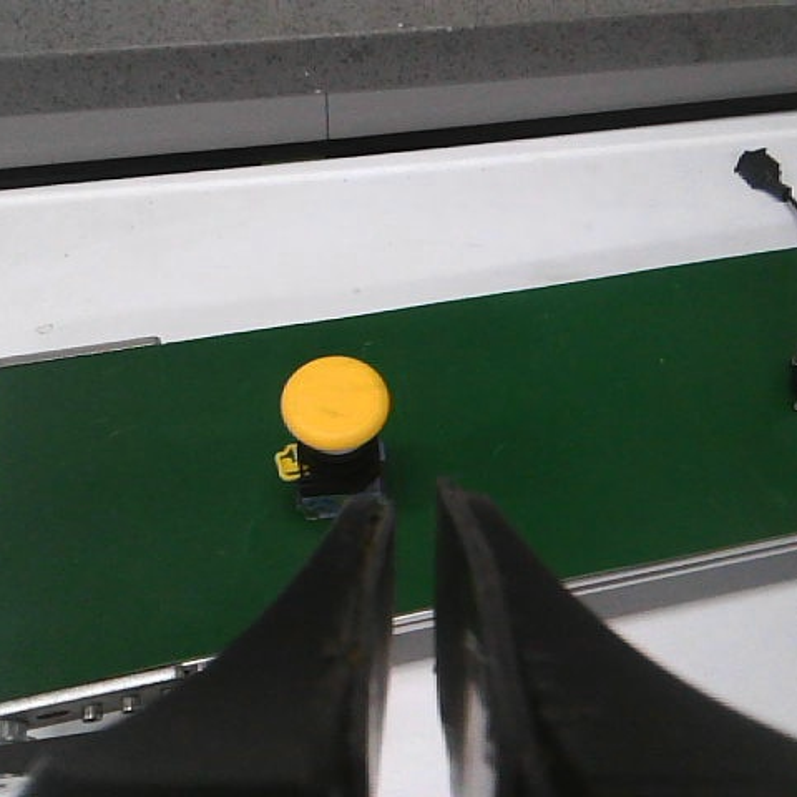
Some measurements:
closer to camera (the yellow button vs the green conveyor belt) = the yellow button
the yellow button grasp width = 4 cm
